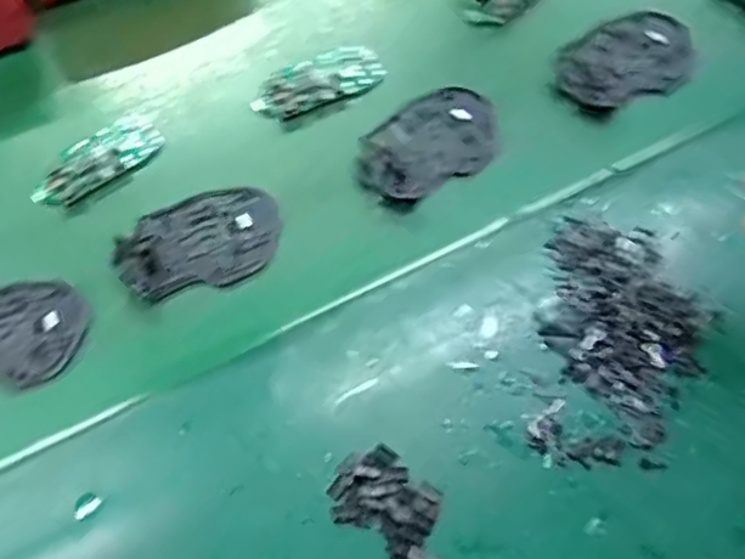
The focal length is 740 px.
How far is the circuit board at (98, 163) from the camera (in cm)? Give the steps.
Edges: (32, 200), (156, 128)
Physical size ≈ 11.0 cm
Size in pixels = sqrt((156 - 32)^2 + (200 - 128)^2) = 143 px
Distance from the camera = focal length * physical size / size in pixels = 740 * 11.0 / 143 = 56.9 cm
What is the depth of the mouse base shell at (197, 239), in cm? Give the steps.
Edges: (112, 266), (282, 223)
Physical size ≈ 12.4 cm
Size in pixels = sqrt((282 - 112)^2 + (266 - 223)^2) = 175 px
Distance from the camera = focal length * physical size / size in pixels = 740 * 12.4 / 175 = 52.4 cm
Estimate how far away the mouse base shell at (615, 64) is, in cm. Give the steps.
Edges: (552, 88), (692, 39)
Physical size ≈ 11.5 cm
Size in pixels = sqrt((692 - 552)^2 + (88 - 39)^2) = 148 px
Distance from the camera = focal length * physical size / size in pixels = 740 * 11.5 / 148 = 57.5 cm
